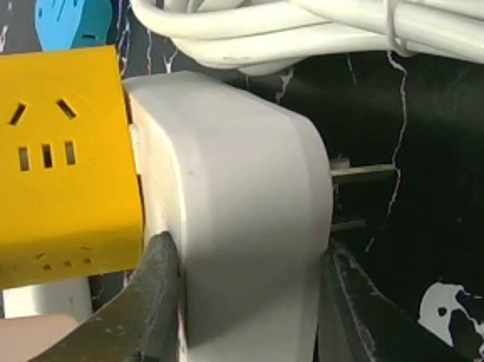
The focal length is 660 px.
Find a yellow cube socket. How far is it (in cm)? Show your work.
Position in the image: (22, 155)
Edge pixels: (16, 56), (37, 281)
Span in pixels = √((37 − 16)² + (281 − 56)²) = 226 px
Physical span ≈ 6.7 cm
Distance = focal length × physical span / span in pixels = 660 × 6.7 / 226 = 19.6 cm
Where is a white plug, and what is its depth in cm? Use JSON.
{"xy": [231, 165], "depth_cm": 12.9}
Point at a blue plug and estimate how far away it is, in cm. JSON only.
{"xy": [71, 0], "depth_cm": 32.7}
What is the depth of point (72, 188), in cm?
18.4
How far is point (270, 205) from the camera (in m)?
0.129
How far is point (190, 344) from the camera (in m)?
0.141
